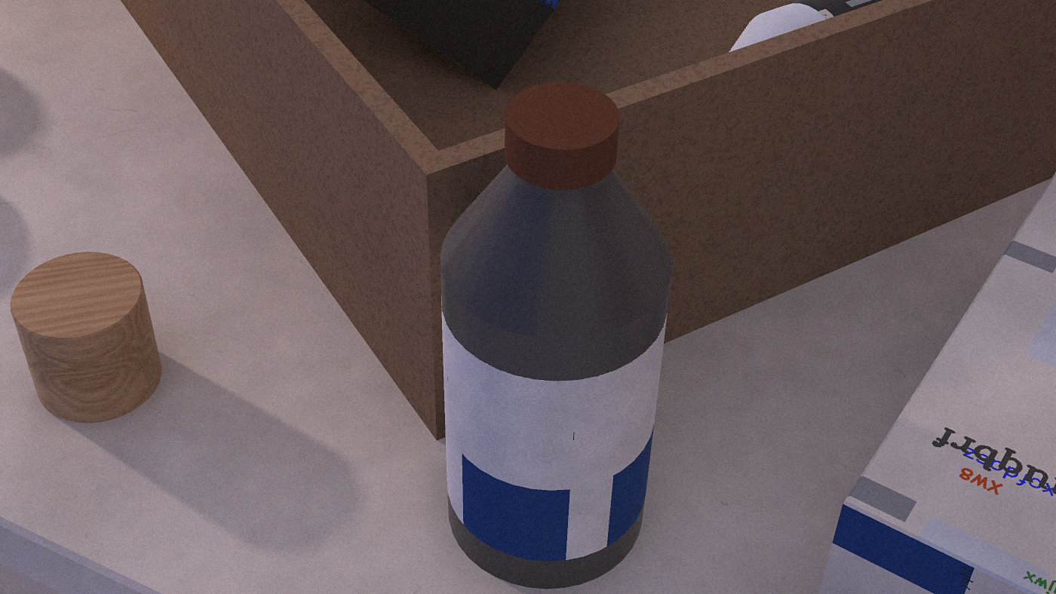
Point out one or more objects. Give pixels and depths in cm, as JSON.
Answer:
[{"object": "cylinder", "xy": [87, 336], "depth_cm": 48.0}]

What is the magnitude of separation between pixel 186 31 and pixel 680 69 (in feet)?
0.827

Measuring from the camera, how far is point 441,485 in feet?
1.611

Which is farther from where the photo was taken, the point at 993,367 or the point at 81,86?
the point at 81,86

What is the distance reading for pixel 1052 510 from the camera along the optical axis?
0.393m

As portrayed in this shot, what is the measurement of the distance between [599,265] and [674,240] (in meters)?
0.131

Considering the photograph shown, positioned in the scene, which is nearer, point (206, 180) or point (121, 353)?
point (121, 353)

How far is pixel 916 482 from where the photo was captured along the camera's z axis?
0.400 m

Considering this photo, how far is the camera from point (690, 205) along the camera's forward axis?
0.499m

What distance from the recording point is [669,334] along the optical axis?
0.541 meters

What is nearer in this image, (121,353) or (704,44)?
(121,353)

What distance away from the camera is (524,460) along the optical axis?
418 millimetres

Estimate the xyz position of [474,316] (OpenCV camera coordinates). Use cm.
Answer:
(-1.5, 0.5, 38.9)

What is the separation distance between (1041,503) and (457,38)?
13.79 inches

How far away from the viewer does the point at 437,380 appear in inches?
19.10

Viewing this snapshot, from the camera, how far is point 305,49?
19.01 inches

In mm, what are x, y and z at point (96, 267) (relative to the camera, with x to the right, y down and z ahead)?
(-153, -11, 505)

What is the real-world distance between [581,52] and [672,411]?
0.754 feet
